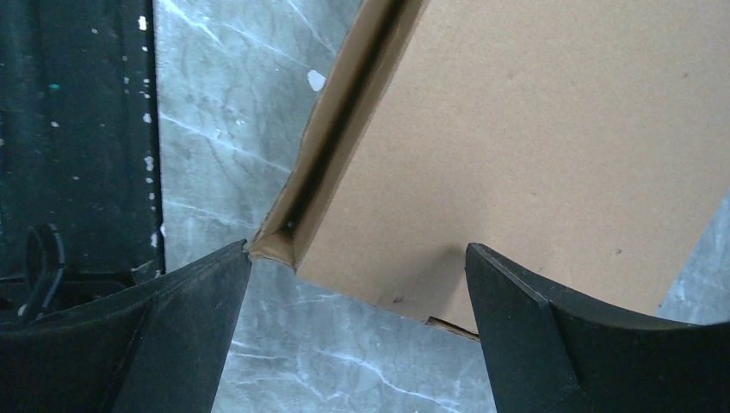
Operator: In terms of depth, which comes first from the camera: pixel [363, 327] or pixel [421, 164]?
Robot: Pixel [421, 164] is the nearer one.
Operator: Determine whether pixel [451, 181] is positioned at a distance of less than 0.2 meters from the camera. (yes/no)
Robot: yes
Operator: I'd like the distance from the camera to pixel [429, 251]. Use metres.
Robot: The camera is 0.151 meters from pixel [429, 251].
Operator: the depth at pixel [659, 101], in metres?
Robot: I'd estimate 0.163 meters.
Operator: Find the depth of pixel [513, 110]. Use metres.
Robot: About 0.147 meters from the camera.
Operator: So how far away from us is pixel [366, 129] in this picture, in metres?
Robot: Pixel [366, 129] sits about 0.136 meters away.
